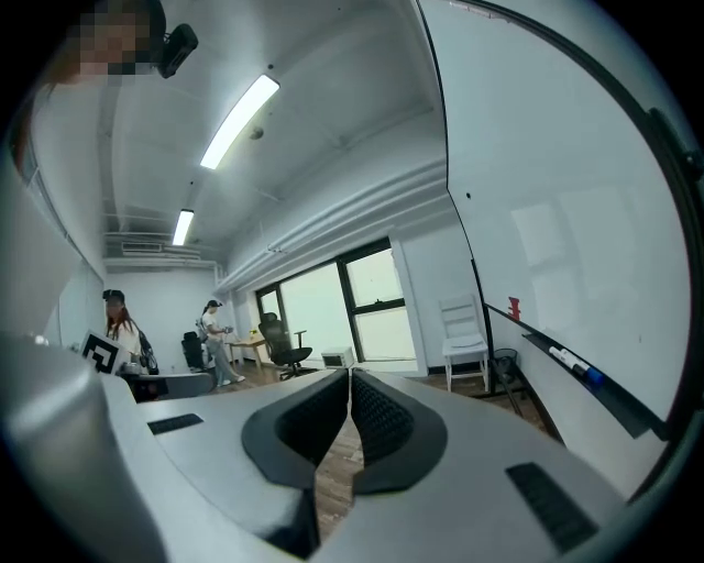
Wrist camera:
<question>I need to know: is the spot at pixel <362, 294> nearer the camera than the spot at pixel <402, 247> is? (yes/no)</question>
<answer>no</answer>
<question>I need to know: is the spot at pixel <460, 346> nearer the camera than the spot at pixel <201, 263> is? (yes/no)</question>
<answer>yes</answer>
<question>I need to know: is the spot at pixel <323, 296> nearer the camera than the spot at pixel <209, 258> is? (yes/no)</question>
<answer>yes</answer>
